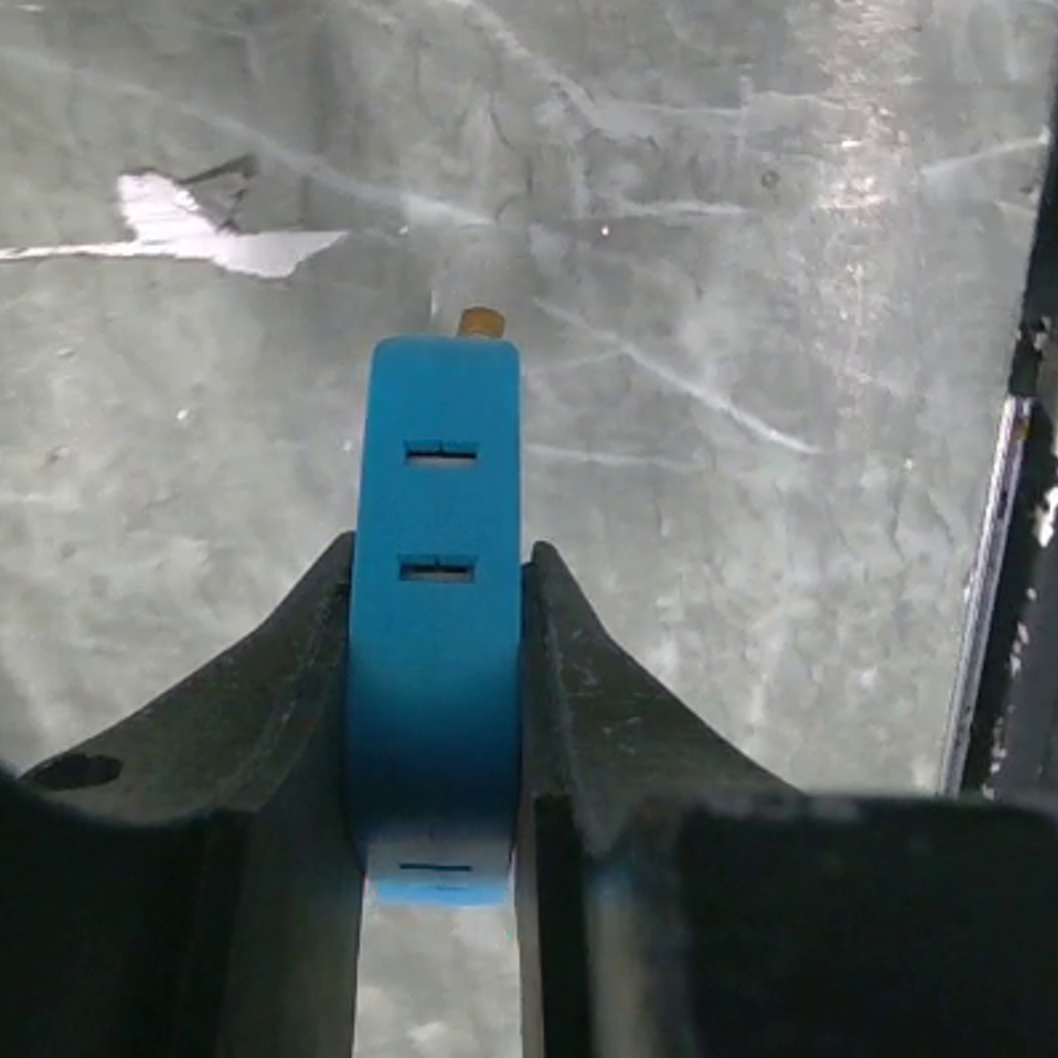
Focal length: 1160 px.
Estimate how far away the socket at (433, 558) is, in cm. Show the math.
Real size ≈ 5.8 cm
Endpoints: (433, 334), (433, 904)
Size in pixels = 904 - 334 = 570 px
Distance = focal length * real size / size in pixels = 1160 * 5.8 / 570 = 11.8 cm
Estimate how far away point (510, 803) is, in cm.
10.6
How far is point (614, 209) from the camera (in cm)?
16.8
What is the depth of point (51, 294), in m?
0.172
